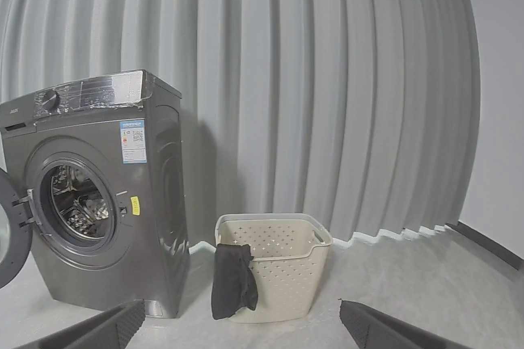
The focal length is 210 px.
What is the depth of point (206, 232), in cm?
121.5
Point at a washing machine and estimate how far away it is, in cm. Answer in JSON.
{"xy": [87, 192], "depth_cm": 85.0}
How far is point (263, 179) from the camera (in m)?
1.132
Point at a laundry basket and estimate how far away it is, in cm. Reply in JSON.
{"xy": [290, 244], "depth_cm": 89.3}
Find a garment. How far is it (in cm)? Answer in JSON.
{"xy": [233, 291], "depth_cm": 62.1}
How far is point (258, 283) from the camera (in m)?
0.651
